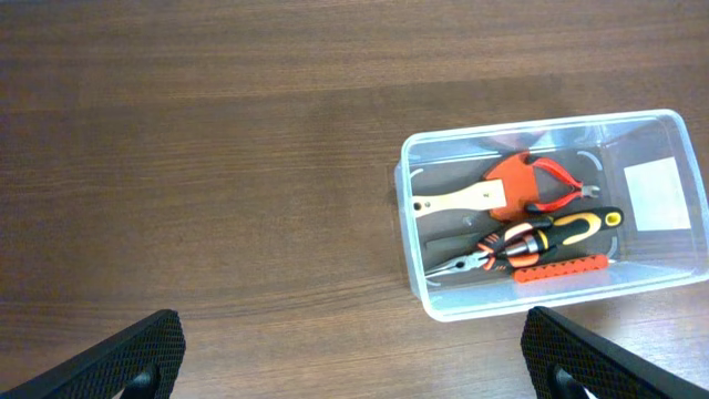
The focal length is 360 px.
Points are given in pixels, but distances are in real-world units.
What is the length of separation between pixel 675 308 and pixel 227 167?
600 millimetres

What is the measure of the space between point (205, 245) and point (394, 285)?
23.3 cm

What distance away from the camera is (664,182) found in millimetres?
410

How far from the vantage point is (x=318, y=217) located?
0.443 metres

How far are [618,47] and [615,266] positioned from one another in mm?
310

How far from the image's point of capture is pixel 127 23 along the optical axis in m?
0.457

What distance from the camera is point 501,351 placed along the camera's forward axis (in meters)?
0.438

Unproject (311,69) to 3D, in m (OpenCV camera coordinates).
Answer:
(-0.058, -0.172, 0.468)

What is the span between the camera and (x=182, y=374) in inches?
16.08

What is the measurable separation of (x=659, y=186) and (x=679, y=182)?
0.023 m

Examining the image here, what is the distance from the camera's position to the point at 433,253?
44.7 cm

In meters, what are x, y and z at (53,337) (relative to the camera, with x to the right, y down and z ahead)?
(-0.344, 0.154, 0.404)

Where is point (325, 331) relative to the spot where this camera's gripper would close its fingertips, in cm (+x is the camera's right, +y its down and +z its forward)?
(-3.6, 12.1, 33.1)

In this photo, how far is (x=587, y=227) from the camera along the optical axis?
43.2 centimetres

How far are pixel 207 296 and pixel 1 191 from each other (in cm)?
27.3

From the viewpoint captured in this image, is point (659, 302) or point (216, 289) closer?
point (216, 289)

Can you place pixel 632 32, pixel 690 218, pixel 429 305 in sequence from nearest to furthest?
1. pixel 429 305
2. pixel 690 218
3. pixel 632 32

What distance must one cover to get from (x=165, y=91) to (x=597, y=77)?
58.0 cm

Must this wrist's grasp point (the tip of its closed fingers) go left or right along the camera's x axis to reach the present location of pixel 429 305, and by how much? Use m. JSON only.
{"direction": "right", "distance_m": 0.070}

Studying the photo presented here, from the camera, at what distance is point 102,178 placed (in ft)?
1.411

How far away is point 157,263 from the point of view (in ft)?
1.385

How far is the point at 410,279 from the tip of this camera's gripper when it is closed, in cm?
35.0

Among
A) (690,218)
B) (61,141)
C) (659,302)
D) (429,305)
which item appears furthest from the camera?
(659,302)

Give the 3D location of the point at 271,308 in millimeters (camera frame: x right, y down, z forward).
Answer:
(-100, 127, 425)

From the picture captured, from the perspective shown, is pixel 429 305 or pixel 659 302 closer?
pixel 429 305

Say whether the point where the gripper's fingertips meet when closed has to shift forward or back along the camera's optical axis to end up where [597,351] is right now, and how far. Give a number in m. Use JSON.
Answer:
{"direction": "back", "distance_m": 0.027}
